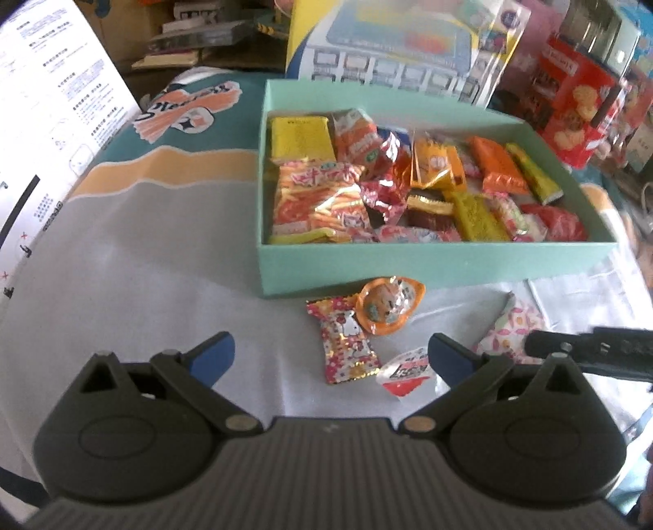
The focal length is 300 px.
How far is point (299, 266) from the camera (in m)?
0.182
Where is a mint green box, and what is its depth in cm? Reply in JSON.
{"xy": [314, 269], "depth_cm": 18.8}
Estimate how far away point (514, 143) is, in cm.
39.5
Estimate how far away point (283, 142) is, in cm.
28.4
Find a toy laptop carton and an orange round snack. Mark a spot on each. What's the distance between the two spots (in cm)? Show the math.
Toy laptop carton: pixel (454, 48), depth: about 32.1 cm
Orange round snack: pixel (386, 302), depth: about 20.2 cm
Difference in the image plane: about 35.3 cm
Depth difference = 32.1 - 20.2 = 11.9 cm
Straight-line distance = sqrt(difference in the image plane^2 + depth difference^2) = sqrt(35.3^2 + 11.9^2) = 37.3 cm
